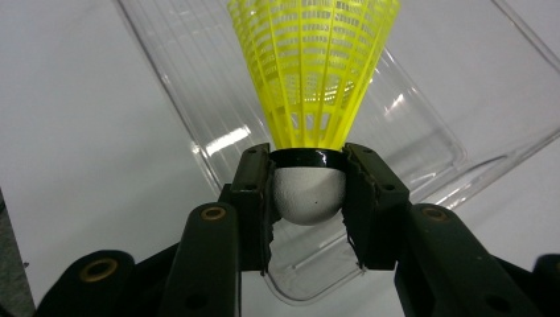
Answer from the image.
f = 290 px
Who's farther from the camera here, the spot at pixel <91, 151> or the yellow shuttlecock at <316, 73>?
The spot at pixel <91, 151>
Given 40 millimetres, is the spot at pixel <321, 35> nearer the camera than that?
No
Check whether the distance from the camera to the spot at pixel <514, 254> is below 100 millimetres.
No
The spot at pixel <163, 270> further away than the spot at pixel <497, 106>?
No
